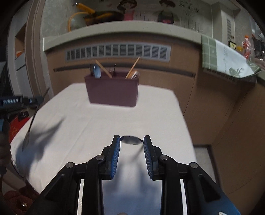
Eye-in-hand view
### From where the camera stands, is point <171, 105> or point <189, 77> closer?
Closer: point <171, 105>

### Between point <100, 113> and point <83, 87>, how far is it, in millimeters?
I get 271 mm.

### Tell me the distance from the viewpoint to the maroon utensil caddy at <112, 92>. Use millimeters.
Its depth is about 327 mm.

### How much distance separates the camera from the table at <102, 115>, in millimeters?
Roughly 311 mm.

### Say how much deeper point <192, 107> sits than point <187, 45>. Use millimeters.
Looks like 176 mm.

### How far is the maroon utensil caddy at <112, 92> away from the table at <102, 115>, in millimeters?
~82 mm

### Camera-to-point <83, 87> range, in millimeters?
491 mm or so.

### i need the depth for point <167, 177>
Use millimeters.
I'd estimate 53 mm.

